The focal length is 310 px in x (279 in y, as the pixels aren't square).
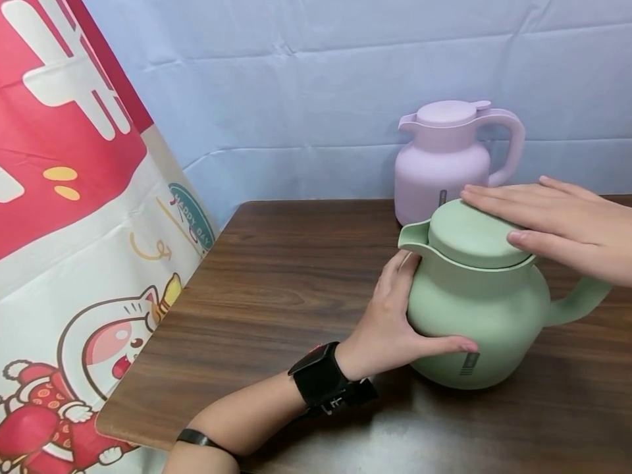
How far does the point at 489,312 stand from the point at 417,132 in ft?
1.120

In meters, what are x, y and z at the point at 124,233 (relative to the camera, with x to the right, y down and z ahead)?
(-0.310, -0.006, 0.514)

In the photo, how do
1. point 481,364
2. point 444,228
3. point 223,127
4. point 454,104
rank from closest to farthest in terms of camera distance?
point 444,228 < point 481,364 < point 454,104 < point 223,127

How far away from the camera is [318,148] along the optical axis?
68.7cm

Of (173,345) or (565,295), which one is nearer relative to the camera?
(565,295)

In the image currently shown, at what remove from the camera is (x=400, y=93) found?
1.801 ft

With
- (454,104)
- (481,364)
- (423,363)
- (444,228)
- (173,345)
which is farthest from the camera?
(173,345)

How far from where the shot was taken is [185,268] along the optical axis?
0.681 meters

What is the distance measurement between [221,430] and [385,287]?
250 millimetres

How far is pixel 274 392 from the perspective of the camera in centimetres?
34.3

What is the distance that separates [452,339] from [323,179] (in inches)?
21.32

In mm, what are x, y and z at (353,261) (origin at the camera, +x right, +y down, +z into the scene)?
(74, 55, 622)

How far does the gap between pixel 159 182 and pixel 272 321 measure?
364mm

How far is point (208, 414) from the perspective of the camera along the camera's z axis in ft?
1.199

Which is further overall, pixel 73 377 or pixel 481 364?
pixel 73 377

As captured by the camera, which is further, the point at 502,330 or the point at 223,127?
the point at 223,127

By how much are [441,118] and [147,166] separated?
0.511 metres

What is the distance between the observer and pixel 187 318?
598mm

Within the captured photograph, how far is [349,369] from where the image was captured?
1.055 ft

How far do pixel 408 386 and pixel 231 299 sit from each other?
13.84 inches

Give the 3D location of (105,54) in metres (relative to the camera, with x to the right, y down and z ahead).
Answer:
(-0.336, -0.324, 0.509)

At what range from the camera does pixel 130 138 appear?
53.4 centimetres

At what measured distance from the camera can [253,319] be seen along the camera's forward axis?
56.0 cm
